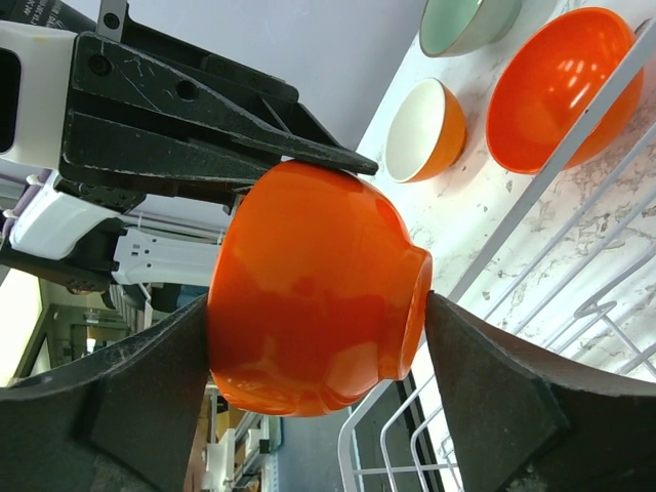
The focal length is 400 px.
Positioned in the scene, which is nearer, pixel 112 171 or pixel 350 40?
pixel 112 171

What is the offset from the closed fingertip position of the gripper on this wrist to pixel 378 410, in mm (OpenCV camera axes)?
(68, 185, 353)

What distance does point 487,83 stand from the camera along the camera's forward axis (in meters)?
0.426

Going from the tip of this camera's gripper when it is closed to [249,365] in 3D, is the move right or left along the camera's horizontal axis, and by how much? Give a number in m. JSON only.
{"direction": "left", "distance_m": 0.023}

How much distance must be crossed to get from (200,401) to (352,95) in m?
0.703

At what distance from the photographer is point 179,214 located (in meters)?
0.870

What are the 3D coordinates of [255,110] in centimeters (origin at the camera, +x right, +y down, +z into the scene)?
(-3.4, -6.6, 19.4)

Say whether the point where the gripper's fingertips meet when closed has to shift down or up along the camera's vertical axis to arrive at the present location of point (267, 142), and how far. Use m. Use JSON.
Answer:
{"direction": "up", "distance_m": 0.061}

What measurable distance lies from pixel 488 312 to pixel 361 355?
0.268m

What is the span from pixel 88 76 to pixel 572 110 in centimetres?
30.8

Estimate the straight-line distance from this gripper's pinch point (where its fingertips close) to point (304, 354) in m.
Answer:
0.025

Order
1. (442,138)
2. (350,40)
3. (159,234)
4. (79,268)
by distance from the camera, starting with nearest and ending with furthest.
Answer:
(442,138) → (79,268) → (350,40) → (159,234)

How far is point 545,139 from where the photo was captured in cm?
30.0

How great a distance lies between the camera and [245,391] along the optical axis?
0.448 ft

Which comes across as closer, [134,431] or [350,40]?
[134,431]

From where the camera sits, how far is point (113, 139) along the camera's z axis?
0.161 m

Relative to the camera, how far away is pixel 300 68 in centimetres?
67.7

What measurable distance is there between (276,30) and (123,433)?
0.676 meters

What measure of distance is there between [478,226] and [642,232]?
0.505 feet

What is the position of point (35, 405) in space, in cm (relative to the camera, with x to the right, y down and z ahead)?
(-3.2, 1.8, 4.4)

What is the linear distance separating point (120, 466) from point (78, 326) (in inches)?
237.21

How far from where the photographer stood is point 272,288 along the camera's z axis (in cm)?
12.6

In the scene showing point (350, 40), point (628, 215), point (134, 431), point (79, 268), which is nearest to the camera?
point (134, 431)

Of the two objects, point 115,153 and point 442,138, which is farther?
point 442,138

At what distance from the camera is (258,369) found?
13.0 centimetres

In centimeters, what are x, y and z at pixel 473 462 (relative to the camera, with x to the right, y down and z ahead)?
(2.9, 4.3, 7.9)

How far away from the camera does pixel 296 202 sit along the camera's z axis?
136 mm
